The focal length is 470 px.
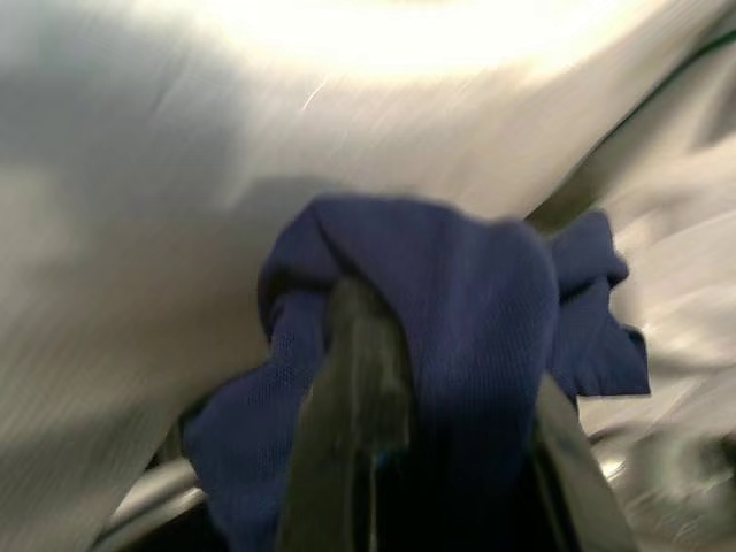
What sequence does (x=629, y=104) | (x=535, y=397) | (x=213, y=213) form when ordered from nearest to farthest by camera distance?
1. (x=535, y=397)
2. (x=213, y=213)
3. (x=629, y=104)

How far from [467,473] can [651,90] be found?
0.395 m

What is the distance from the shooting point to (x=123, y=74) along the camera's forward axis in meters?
0.114

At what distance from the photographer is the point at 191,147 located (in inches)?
5.32

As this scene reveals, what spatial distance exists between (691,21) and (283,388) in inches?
13.68

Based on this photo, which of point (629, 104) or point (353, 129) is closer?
point (353, 129)

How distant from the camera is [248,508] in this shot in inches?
4.06

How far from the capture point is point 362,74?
0.524ft

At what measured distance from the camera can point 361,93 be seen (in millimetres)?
164

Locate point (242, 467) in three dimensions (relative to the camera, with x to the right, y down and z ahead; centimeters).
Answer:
(-2.9, 4.3, 10.3)

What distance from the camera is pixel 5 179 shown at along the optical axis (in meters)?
0.115

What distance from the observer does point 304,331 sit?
0.092 metres

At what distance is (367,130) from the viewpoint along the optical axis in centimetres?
17.6

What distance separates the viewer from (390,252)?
0.262ft

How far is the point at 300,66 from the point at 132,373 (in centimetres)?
15.7

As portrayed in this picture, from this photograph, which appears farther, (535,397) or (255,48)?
(255,48)

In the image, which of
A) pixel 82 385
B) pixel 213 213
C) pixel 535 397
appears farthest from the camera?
pixel 82 385

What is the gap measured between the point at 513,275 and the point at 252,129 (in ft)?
0.338

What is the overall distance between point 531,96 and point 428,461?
0.733ft

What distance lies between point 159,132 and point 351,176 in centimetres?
7.9

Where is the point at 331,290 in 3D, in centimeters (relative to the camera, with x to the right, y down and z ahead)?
(-0.8, 0.3, 9.2)

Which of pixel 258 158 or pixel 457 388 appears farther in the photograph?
pixel 258 158

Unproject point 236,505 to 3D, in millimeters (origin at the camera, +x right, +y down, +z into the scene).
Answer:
(-30, 52, 105)
